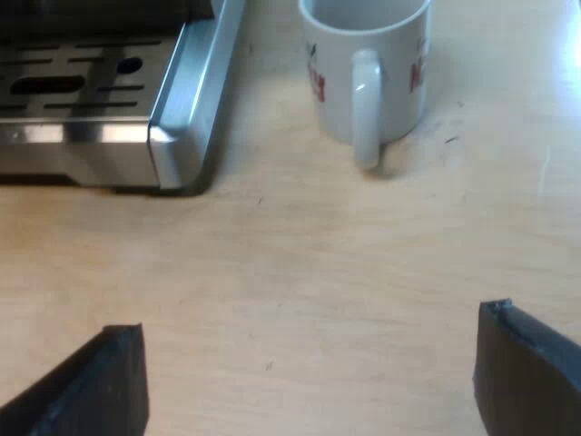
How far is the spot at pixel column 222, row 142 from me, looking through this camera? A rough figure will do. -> 41 centimeters
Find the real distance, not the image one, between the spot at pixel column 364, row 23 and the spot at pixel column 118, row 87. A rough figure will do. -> 17 centimeters
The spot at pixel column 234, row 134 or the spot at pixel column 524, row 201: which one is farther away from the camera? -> the spot at pixel column 234, row 134
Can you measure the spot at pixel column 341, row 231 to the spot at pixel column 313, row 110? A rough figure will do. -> 11 centimeters
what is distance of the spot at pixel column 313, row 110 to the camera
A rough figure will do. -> 42 centimeters
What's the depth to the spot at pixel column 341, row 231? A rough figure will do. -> 35 centimeters
